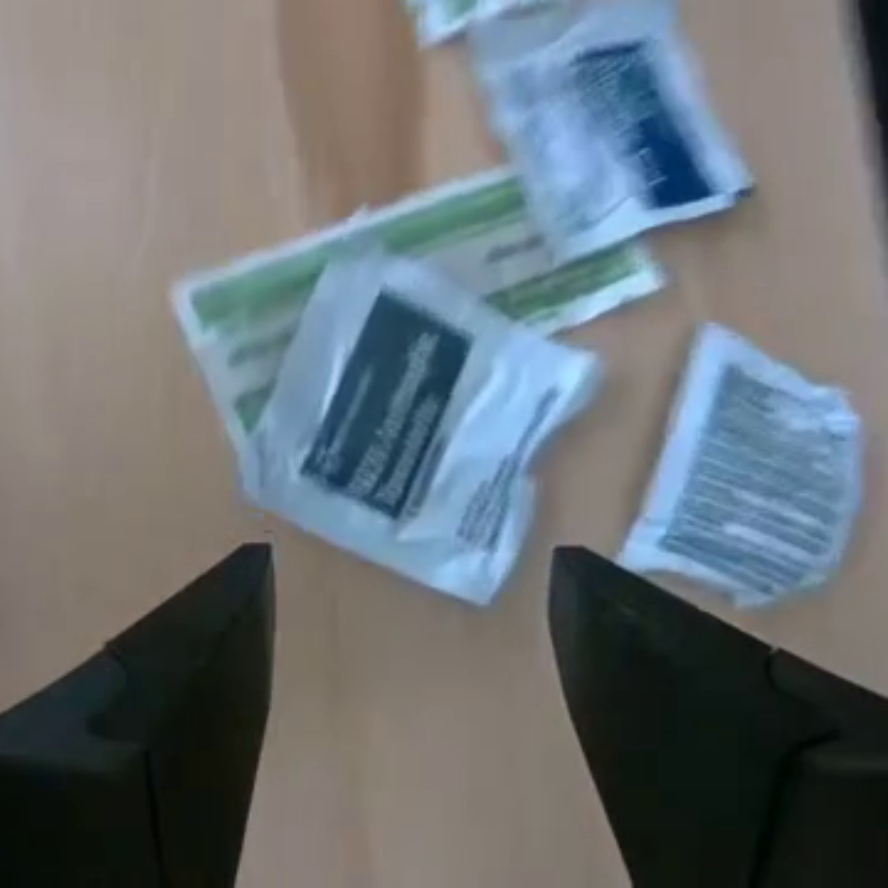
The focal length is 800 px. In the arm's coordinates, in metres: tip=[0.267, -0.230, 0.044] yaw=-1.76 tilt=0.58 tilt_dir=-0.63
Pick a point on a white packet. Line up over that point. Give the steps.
White packet: at (427, 393)
Spot straight below the gripper: (355, 590)
Error right in the picture: about 0.012 m
Error up in the picture: about 0.035 m
Picture right, in the arm's axes = (cos(yaw), sin(yaw)) = (cos(-1.76), sin(-1.76)) = (-0.188, -0.982)
Picture up, in the arm's axes = (-sin(yaw), cos(yaw)) = (0.982, -0.188)
Move = error right * picture right + error up * picture up = 0.012 * (-0.188, -0.982) + 0.035 * (0.982, -0.188) = (0.032, -0.018) m
Goal = tip + move = (0.267, -0.230) + (0.032, -0.018) = (0.299, -0.248) m
Length of the move = sqrt(0.032^2 + (-0.018)^2) = 0.037 m
Lined up before the move (within 0.02 m)? 0.037 >= 0.02, so no
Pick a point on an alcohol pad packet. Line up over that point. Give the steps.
Alcohol pad packet: at (603, 119)
Spot straight below the gripper: (355, 590)
Error right in the picture: about 0.048 m
Error up in the picture: about 0.092 m
Picture right, in the arm's axes = (cos(yaw), sin(yaw)) = (cos(-1.76), sin(-1.76)) = (-0.188, -0.982)
Picture up, in the arm's axes = (-sin(yaw), cos(yaw)) = (0.982, -0.188)
Move = error right * picture right + error up * picture up = 0.048 * (-0.188, -0.982) + 0.092 * (0.982, -0.188) = (0.081, -0.064) m
Goal = tip + move = (0.267, -0.230) + (0.081, -0.064) = (0.348, -0.294) m
Length of the move = sqrt(0.081^2 + (-0.064)^2) = 0.103 m
Lined up before the move (within 0.02 m)? 0.103 >= 0.02, so no
